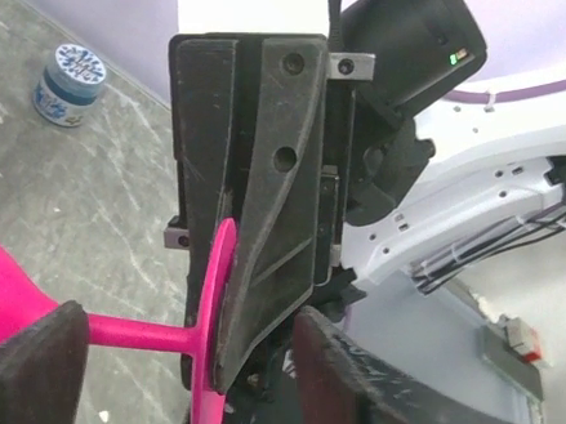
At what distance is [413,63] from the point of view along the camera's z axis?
28.0cm

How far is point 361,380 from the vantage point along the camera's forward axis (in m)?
0.09

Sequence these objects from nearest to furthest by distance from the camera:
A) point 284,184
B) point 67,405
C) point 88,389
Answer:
point 67,405
point 284,184
point 88,389

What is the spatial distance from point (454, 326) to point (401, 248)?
1.497 feet

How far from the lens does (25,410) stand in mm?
91

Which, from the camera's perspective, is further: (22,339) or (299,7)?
(299,7)

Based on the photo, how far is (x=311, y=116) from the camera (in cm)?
19.7

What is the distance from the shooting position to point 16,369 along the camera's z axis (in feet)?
0.29

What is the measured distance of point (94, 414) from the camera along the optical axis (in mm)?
459

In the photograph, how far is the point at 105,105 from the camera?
69.1 centimetres

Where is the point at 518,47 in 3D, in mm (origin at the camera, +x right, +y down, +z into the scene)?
(277, -195, 713)

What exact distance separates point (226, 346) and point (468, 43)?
0.625ft

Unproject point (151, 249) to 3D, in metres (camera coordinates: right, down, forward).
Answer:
(-0.147, 0.042, 0.606)

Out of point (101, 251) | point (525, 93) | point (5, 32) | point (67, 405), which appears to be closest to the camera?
point (67, 405)

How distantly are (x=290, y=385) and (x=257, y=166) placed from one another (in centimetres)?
47.3

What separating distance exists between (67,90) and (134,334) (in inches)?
19.64

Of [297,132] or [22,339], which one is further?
[297,132]

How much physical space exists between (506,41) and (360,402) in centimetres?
71.1

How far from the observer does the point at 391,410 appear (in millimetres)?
80

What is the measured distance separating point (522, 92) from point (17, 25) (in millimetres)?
581

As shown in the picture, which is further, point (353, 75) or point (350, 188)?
point (350, 188)

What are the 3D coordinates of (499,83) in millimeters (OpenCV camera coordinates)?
(146, -88, 409)

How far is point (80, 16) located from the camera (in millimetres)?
765
